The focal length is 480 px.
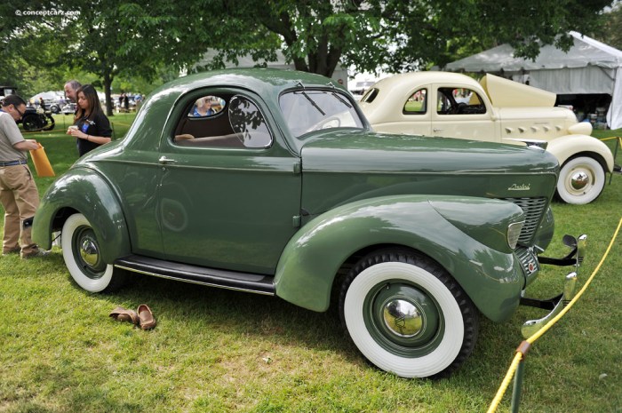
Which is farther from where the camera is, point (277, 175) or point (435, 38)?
point (435, 38)

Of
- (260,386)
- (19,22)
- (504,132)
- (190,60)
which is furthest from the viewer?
(19,22)

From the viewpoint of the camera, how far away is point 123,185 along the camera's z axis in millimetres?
3836

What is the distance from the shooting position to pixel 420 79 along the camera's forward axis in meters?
7.50

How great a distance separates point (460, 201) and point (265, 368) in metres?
1.63

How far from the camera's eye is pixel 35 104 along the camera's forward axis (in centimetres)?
4156

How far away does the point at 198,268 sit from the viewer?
3600mm

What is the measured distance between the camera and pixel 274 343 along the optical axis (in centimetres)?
340

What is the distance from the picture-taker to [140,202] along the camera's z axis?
148 inches

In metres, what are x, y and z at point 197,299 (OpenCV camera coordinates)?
(-0.97, 0.80, 4.08)

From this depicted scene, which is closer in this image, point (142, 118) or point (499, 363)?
point (499, 363)

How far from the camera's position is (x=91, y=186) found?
12.8 ft

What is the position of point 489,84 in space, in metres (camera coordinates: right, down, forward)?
(3.14, -2.14, 8.38)

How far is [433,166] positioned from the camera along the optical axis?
306 centimetres

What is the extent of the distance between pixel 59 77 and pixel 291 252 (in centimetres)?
3095

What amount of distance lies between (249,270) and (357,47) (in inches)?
312

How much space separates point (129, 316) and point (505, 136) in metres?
6.56

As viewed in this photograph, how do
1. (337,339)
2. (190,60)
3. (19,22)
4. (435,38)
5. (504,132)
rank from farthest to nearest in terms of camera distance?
(435,38), (19,22), (190,60), (504,132), (337,339)

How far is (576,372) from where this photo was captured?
2955mm

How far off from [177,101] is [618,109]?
60.4 feet

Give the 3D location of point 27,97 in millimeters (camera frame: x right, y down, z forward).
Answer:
(-26404, -10165, 44219)

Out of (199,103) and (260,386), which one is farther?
(199,103)

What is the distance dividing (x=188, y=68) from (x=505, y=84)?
682 cm
